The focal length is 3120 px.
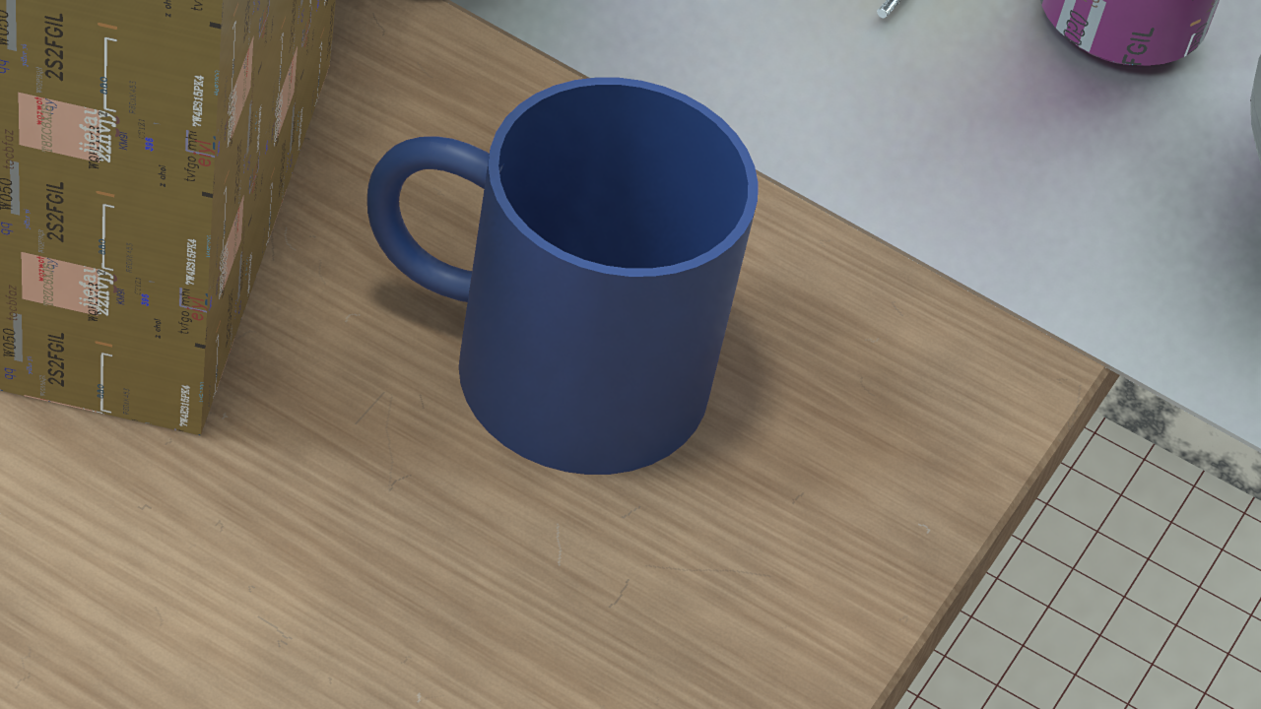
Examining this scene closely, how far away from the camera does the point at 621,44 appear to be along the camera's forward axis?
106.7cm

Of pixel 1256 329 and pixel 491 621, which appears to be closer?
pixel 491 621

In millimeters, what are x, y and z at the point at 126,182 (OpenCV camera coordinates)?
(-138, -47, 858)

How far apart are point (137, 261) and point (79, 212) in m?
0.023

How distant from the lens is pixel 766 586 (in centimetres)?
93.0

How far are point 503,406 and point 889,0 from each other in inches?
9.56

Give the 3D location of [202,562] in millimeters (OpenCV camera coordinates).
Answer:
(-124, 61, 907)

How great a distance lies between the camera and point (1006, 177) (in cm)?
105.1

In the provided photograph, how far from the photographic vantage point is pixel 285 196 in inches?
39.52

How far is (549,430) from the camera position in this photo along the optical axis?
3.066 ft

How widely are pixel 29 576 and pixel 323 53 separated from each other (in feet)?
0.711

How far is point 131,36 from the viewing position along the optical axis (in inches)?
32.10

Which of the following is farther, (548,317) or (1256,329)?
(1256,329)

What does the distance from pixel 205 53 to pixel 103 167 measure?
0.192 ft

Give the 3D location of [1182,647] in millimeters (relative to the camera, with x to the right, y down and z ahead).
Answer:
(357, 190, 2020)

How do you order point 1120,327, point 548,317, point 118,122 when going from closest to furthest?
point 118,122, point 548,317, point 1120,327

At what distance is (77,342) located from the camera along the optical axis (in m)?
0.913

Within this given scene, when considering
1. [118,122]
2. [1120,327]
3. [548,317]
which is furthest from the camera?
[1120,327]

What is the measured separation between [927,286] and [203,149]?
0.277 m

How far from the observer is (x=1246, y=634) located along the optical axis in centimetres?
203.4

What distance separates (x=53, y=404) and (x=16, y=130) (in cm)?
11.6

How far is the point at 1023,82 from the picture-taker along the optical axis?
1082mm

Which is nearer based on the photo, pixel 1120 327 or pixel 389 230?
pixel 389 230
